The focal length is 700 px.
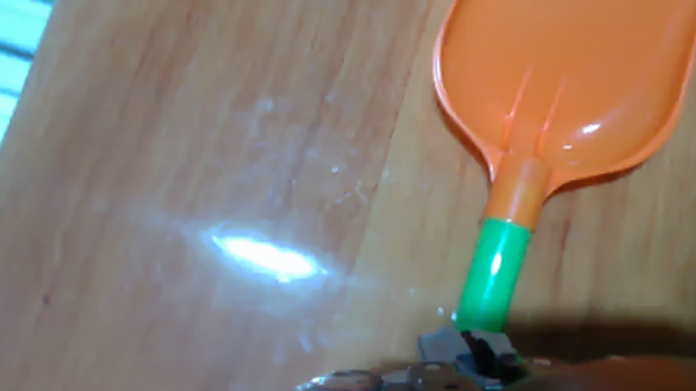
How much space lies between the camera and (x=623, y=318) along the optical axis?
0.281 metres

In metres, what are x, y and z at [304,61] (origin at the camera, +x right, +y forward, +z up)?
(-0.019, 0.306, 0.059)

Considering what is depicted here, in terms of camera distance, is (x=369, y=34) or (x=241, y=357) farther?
(x=369, y=34)

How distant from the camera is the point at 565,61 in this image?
291 mm

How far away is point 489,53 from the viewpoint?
29.1 cm

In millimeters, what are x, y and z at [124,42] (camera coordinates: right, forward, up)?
(-99, 310, 67)

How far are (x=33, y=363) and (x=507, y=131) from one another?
21.2 cm

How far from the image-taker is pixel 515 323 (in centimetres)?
28.2

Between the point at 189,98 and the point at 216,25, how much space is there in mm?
35

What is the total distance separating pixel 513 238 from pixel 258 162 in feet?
0.364

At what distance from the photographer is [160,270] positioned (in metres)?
0.289

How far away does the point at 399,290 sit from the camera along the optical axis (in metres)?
0.285

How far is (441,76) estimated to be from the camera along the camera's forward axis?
0.905ft

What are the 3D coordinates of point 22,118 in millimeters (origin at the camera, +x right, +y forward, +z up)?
(-141, 304, 33)

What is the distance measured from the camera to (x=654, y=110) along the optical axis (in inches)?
11.11

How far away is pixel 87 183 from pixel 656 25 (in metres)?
0.245

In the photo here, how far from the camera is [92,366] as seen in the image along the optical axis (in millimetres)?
282

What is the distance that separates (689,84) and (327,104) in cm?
15.3

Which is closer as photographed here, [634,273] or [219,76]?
[634,273]

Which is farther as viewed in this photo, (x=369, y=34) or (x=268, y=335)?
(x=369, y=34)

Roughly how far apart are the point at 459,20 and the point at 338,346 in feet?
0.463
